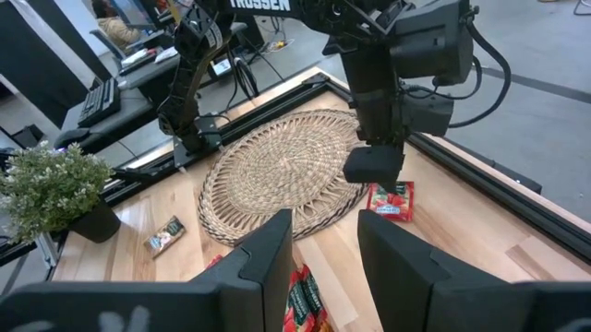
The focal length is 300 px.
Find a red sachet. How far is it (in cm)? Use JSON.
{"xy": [389, 204], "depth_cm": 43.3}
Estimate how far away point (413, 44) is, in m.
0.288
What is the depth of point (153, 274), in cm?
50.6
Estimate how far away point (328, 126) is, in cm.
64.3
